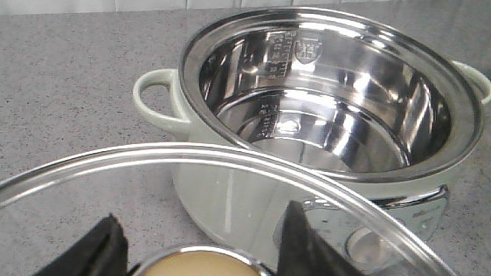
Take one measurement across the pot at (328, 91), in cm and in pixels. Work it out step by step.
Real size ≈ 22.4 cm
Edges: (188, 44), (465, 157)
Size in pixels = sqrt((465 - 188)^2 + (157 - 44)^2) = 299 px
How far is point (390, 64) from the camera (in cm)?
40.5
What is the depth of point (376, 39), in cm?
41.0
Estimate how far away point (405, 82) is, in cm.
39.3
